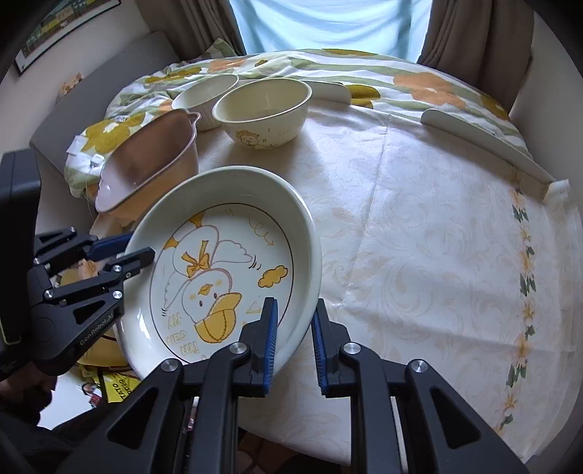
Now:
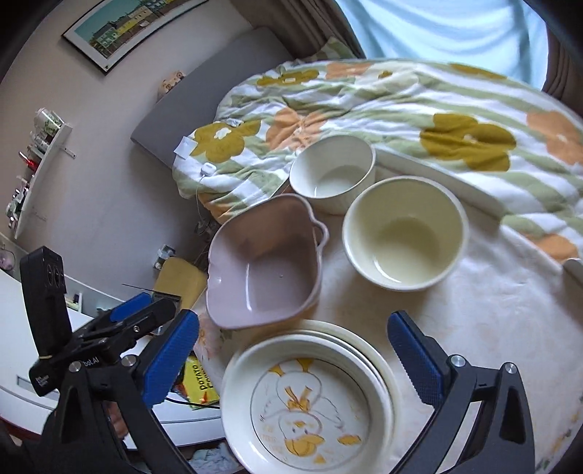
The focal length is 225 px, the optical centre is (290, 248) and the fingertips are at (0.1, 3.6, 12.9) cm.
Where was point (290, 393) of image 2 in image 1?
[187, 259]
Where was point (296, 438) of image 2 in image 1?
[207, 314]
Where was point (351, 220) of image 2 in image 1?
[220, 105]
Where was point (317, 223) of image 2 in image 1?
[192, 113]
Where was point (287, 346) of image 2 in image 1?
[175, 204]
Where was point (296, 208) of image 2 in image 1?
[176, 120]
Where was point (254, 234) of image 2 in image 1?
[141, 155]
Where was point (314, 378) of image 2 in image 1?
[209, 228]
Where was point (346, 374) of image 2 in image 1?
[240, 205]
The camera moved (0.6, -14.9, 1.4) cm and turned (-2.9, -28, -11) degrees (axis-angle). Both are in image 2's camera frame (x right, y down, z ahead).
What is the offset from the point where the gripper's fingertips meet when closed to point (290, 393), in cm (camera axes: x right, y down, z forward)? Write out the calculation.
Same point in image 1: (187, 259)
Lens distortion: too large to triangulate
Depth ≈ 18.4 cm
Right of the camera ≈ -0.1 cm
Down from the camera ≈ 14.0 cm
Offset = (right, down, depth) - fingertips = (-0.1, 14.0, 18.4) - (0.1, 3.6, 12.9) = (-0.2, 10.4, 5.5) cm
Would closing now pinch that exact spot? no
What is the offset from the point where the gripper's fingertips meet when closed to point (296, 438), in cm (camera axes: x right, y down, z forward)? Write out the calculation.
Same point in image 1: (207, 314)
Lens distortion: too large to triangulate
Depth ≈ 16.0 cm
Right of the camera ≈ 0.5 cm
Down from the camera ≈ 18.5 cm
Offset = (right, down, depth) - fingertips = (0.5, 18.5, 16.0) - (0.1, 3.6, 12.9) = (0.4, 14.9, 3.1) cm
Would closing now pinch that exact spot? no
